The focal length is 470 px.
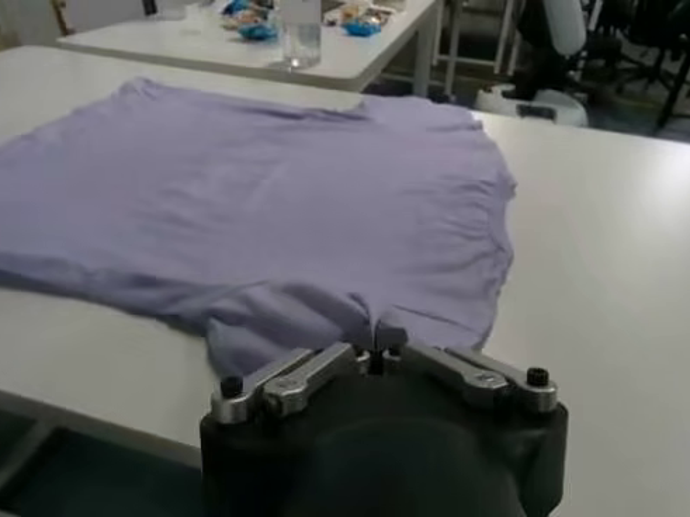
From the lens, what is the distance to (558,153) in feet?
1.89

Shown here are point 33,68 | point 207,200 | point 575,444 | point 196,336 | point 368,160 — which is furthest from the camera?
point 33,68

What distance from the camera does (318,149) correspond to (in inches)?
22.41

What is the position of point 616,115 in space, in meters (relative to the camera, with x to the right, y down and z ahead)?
(1.768, -0.930, 2.885)

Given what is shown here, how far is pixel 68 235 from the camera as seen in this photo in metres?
0.42

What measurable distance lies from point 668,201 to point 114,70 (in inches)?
32.82

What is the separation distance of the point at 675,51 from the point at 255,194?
3.80 m

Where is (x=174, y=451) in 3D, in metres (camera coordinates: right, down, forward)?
(-0.098, 0.112, 0.277)

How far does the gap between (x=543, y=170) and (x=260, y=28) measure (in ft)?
2.33

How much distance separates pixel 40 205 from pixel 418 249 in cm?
35.6

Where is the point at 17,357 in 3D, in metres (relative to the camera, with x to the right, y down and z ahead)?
(-0.214, 0.065, 0.322)

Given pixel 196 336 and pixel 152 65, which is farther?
pixel 152 65

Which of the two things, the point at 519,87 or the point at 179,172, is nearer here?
the point at 179,172

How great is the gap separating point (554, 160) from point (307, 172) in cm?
30.6

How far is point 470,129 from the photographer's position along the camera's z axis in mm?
629

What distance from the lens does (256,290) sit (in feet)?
1.12

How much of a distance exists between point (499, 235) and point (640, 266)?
0.417 feet

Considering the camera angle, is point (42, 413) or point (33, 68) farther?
point (33, 68)

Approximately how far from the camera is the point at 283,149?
56.7cm

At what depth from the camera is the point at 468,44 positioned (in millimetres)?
3937

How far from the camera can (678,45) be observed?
3.01m

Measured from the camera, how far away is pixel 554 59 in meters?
2.16

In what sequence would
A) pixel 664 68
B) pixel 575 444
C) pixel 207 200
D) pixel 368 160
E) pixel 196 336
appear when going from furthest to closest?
1. pixel 664 68
2. pixel 368 160
3. pixel 207 200
4. pixel 196 336
5. pixel 575 444
